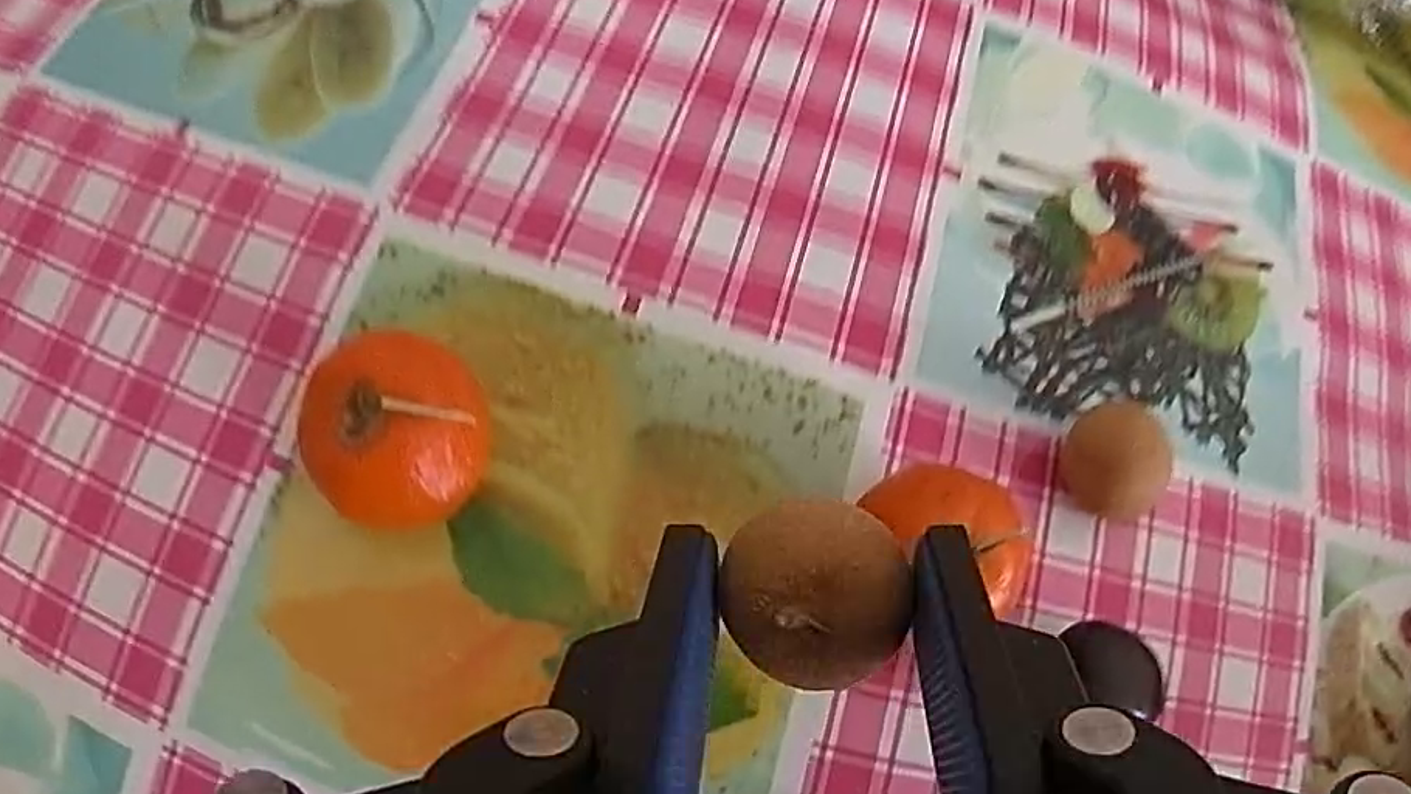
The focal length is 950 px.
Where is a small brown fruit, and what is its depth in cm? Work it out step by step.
Pixel: (1115, 459)
Edges: (1116, 400), (1116, 518)
Size in the image = 518 − 400 = 118 px
Real size ≈ 2.6 cm
Depth = focal length × real size / size in the image = 950 × 2.6 / 118 = 20.9 cm
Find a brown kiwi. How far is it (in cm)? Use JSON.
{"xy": [813, 585], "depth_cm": 11.4}
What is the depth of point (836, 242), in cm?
22.8
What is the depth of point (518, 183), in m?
0.215
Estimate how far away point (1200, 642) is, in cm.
20.5
